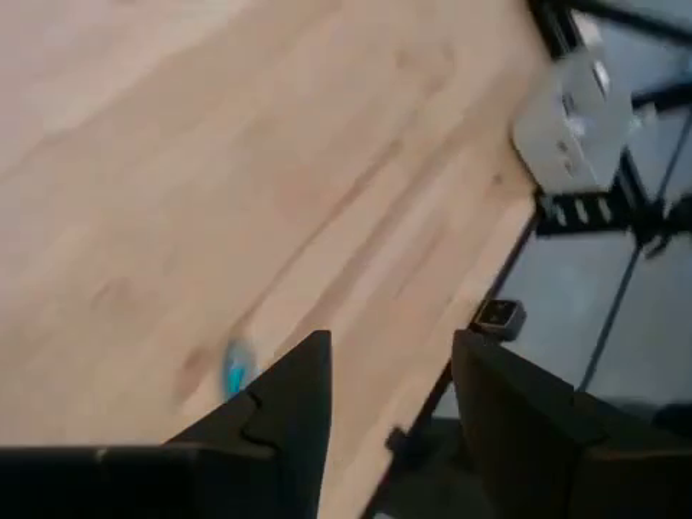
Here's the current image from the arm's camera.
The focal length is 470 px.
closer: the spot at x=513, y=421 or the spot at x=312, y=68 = spot at x=513, y=421
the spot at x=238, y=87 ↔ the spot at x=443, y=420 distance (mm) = 409
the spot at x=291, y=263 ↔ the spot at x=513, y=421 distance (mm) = 353
